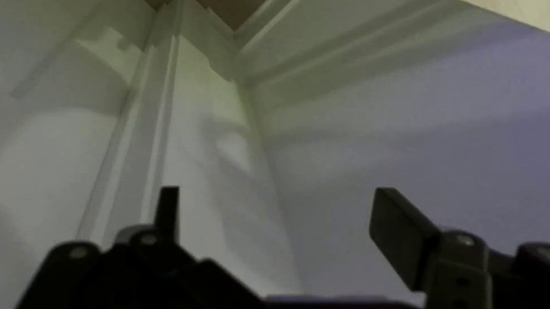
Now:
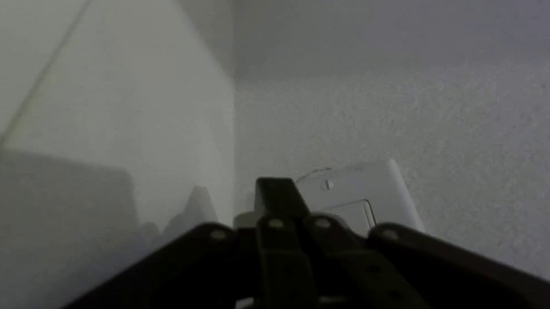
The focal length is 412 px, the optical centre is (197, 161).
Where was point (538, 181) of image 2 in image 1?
out of view
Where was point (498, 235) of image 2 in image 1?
out of view
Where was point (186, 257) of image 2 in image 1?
on the gripper
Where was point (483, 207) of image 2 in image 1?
out of view
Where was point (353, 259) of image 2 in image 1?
on the gripper
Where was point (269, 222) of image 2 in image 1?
on the gripper
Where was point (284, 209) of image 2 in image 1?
on the gripper
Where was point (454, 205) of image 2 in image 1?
out of view
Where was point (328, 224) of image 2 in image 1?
on the gripper
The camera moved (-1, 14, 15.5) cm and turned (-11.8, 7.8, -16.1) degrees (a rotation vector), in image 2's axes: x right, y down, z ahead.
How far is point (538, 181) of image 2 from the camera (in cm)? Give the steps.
Same point in image 1: out of view, so can't triangulate
Depth ~ 18.2 cm
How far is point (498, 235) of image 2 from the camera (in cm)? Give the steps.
Same point in image 1: out of view, so can't triangulate
Depth ~ 17.7 cm
